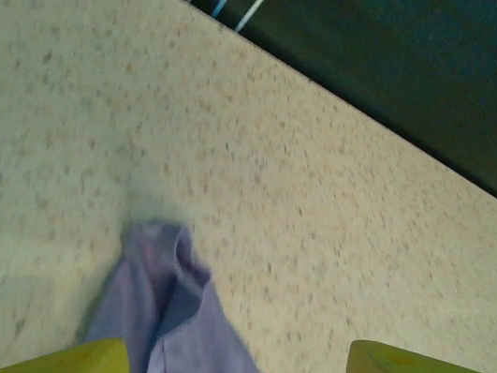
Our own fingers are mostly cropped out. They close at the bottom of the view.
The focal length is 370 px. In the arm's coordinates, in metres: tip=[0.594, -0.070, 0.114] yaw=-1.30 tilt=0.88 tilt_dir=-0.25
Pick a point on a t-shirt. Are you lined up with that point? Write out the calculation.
T-shirt: at (181, 348)
Where the gripper would land if lowered vertically: (136, 341)
Gap right in the image ≈ 0.023 m
Gap up in the image ≈ -0.003 m
Image right, in the arm's axes = (cos(yaw), sin(yaw)) = (cos(-1.30), sin(-1.30)) = (0.267, -0.964)
Image up, in the arm's axes = (-sin(yaw), cos(yaw)) = (0.964, 0.267)
Move = gap right × image right + gap up × image up = 0.023 × (0.267, -0.964) + (-0.003) × (0.964, 0.267) = (0.003, -0.023) m
Target = tip + move = (0.594, -0.070) + (0.003, -0.023) = (0.597, -0.093) m
Length of the move = √(0.003² + (-0.023)²) = 0.023 m
Lined up (within 0.02 m)? 0.023 ≥ 0.02, so no
